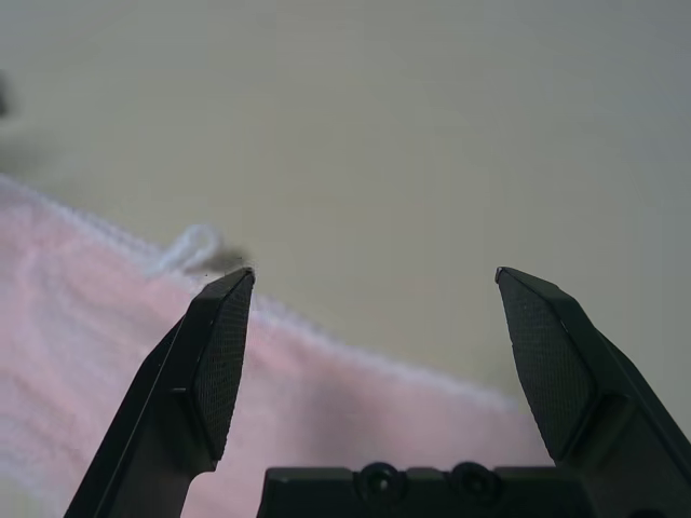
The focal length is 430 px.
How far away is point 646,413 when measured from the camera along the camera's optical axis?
6.9cm

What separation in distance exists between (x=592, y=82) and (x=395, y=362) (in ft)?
0.789

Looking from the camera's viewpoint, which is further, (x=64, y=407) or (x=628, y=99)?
(x=628, y=99)

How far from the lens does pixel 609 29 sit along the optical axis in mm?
319

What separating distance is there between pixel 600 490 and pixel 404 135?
23.7cm

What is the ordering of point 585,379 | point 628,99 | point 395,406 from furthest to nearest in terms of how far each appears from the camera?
point 628,99, point 395,406, point 585,379

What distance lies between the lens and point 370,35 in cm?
33.5

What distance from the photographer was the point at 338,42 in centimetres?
33.4

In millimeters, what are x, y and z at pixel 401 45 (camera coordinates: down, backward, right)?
(-164, -326, 47)

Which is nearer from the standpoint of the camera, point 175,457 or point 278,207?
point 175,457

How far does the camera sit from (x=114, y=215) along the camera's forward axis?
0.263 m

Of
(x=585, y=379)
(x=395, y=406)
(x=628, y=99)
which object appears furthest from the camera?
(x=628, y=99)

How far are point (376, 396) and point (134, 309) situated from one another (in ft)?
0.429

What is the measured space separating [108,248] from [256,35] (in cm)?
21.7

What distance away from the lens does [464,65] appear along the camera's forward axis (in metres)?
0.308

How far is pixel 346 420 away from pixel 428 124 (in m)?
0.195

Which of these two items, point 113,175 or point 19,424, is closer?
point 19,424

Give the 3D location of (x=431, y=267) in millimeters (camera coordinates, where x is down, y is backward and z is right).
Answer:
(5, -231, 50)

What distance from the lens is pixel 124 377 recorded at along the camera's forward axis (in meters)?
0.200

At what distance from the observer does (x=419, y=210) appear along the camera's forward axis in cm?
25.0

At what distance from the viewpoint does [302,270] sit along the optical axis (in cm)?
23.6

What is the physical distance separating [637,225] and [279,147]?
0.219 m

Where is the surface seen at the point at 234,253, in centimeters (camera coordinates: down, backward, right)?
(-0.3, -24.5, -6.0)
